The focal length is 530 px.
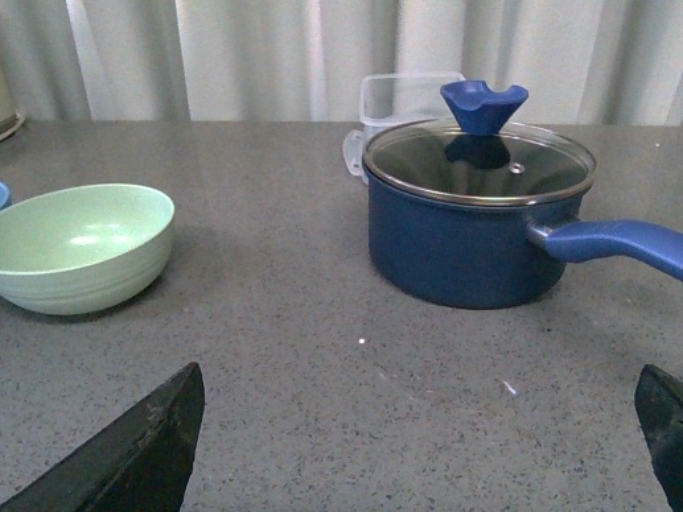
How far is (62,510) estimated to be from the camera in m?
0.07

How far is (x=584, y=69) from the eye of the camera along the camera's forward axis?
0.71 metres

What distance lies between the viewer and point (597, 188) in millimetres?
561

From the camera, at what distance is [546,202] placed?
0.32 metres

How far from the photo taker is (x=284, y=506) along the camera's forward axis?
0.25 m

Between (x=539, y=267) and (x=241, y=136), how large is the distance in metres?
0.50

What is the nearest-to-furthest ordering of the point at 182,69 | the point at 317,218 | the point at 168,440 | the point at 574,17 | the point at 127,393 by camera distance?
1. the point at 168,440
2. the point at 127,393
3. the point at 317,218
4. the point at 574,17
5. the point at 182,69

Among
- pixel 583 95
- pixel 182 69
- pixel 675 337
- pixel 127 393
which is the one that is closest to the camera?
pixel 127 393

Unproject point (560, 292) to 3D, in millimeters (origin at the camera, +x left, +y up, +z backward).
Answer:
(-166, -28, -391)

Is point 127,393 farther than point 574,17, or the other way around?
point 574,17

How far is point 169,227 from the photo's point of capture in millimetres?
380

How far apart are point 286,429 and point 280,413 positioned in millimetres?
12

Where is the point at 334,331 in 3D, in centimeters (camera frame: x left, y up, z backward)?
(0.4, -5.2, -35.8)

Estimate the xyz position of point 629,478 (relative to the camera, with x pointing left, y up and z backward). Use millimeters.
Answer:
(-143, -111, -252)

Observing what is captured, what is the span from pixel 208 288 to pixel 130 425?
1.101 ft

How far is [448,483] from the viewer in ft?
0.83

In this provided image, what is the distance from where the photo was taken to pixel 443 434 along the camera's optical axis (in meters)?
0.28

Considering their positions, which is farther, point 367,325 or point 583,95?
point 583,95

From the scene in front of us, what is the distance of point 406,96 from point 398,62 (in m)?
0.05

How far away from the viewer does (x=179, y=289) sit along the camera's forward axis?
1.338 ft

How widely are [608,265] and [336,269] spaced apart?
0.731ft

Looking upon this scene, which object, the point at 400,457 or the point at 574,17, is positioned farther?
the point at 574,17

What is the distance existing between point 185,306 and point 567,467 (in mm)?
271
